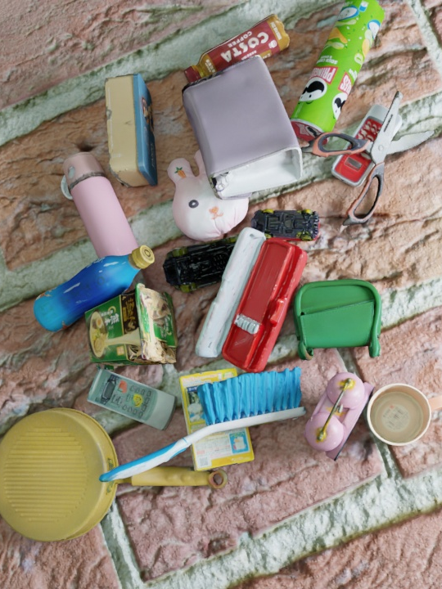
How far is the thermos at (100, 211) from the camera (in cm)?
120.0
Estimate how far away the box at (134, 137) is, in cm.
120.3
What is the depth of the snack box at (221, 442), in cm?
110.5
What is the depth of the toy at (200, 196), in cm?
118.6
